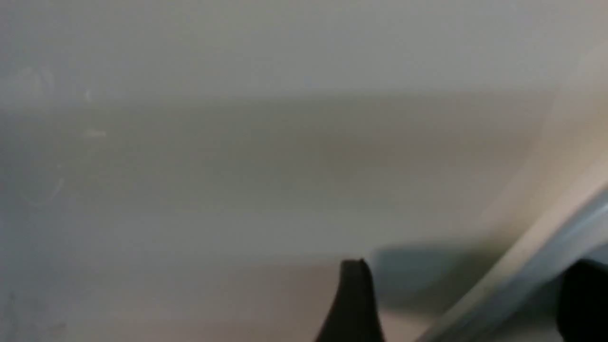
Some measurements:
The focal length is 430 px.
Question: Compute the depth of point (228,131) in camera coordinates. Round it. Tell me briefly.
Answer: Point (228,131) lies at roughly 0.12 m from the camera.

Question: How far away from the viewer does point (186,159) sit? Round it. Tell me briefly.
Answer: The range from the camera to point (186,159) is 0.13 m.

Question: Compared with point (293,245), is point (581,114) farther from the camera?
Answer: nope

Question: the depth at point (80,135)? Round it. Tell me briefly.
Answer: Point (80,135) is at a depth of 0.13 m.

